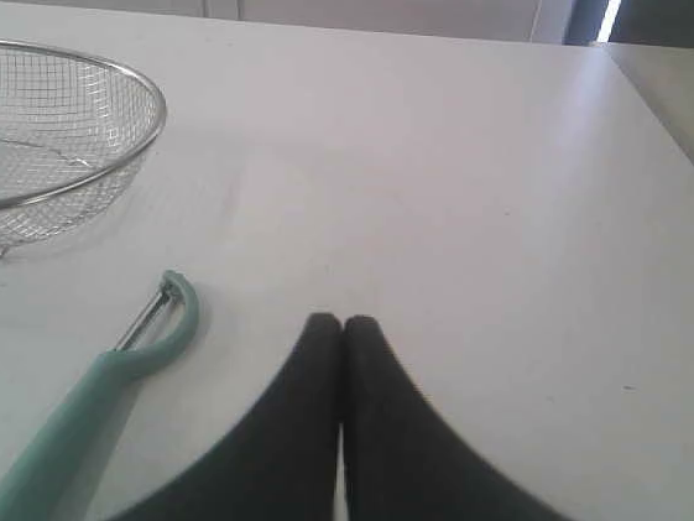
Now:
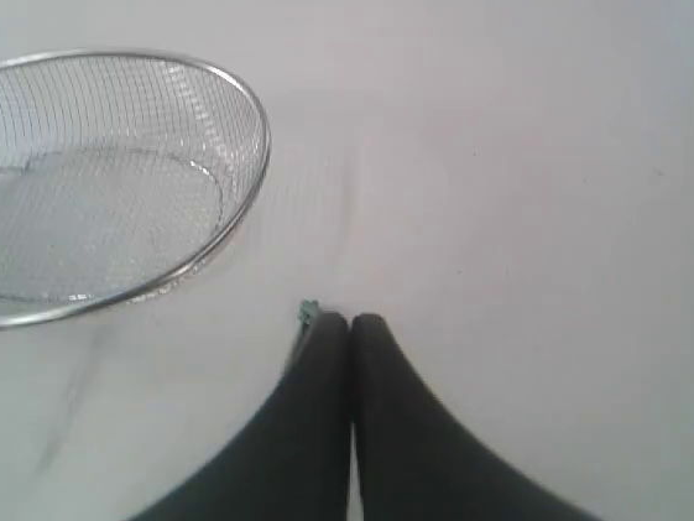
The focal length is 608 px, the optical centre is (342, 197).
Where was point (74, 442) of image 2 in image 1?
out of view
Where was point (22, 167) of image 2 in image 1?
out of view
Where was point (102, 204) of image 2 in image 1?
out of view
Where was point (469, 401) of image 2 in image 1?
hidden
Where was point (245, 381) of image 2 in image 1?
[88, 332]
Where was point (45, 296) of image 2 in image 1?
out of view
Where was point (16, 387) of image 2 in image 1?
out of view
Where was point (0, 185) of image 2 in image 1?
out of view
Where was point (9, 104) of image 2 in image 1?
out of view
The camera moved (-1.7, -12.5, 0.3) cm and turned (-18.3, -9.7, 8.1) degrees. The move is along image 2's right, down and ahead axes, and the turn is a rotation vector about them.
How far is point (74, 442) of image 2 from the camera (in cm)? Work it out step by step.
Same point in image 1: out of view, so can't triangulate
Estimated depth ≈ 33.5 cm
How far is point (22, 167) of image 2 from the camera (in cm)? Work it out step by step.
Same point in image 1: out of view, so can't triangulate
Estimated depth ≈ 46.9 cm
